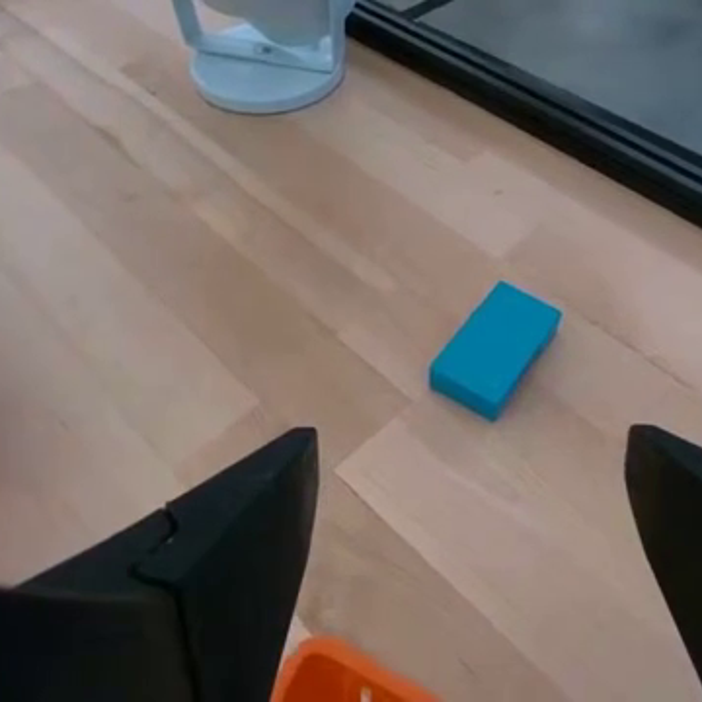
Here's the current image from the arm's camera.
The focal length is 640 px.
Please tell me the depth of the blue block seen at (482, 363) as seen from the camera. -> The camera is 27.7 cm from the blue block seen at (482, 363).
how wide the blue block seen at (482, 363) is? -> Approximately 3.4 cm.
